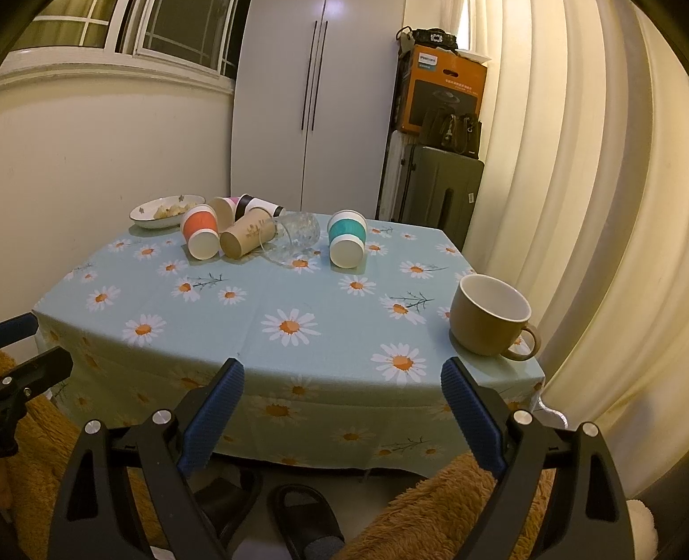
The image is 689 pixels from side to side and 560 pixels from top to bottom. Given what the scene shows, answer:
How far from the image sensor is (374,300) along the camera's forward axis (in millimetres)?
377

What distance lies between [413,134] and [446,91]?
32.8 cm

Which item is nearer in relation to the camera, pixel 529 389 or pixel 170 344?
pixel 170 344

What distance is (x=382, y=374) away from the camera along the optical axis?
10.30 inches

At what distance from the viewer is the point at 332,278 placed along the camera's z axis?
0.412 m

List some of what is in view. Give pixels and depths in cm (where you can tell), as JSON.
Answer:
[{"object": "clear glass", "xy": [295, 237]}, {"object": "teal cup", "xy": [346, 237], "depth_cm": 41.9}, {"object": "brown paper cup", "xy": [249, 238], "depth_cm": 42.1}, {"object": "orange paper cup", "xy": [201, 232], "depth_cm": 38.9}, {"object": "brown mug", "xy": [491, 321], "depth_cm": 25.8}]

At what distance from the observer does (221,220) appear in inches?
19.96

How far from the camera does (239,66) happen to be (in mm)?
1254

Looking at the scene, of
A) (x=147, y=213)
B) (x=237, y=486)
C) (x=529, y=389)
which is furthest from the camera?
(x=147, y=213)

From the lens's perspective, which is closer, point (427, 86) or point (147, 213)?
point (147, 213)

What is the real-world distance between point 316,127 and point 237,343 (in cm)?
159.4

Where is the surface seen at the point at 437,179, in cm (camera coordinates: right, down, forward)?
(43.7, -47.4, 117.8)

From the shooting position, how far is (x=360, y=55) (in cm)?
125.2

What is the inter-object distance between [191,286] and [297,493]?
422 millimetres

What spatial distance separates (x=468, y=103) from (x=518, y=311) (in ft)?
4.581

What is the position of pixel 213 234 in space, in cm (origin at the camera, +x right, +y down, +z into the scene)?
(-21.1, -7.5, 40.2)

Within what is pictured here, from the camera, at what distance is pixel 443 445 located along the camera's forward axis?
31.4cm

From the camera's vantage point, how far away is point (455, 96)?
1.136 meters
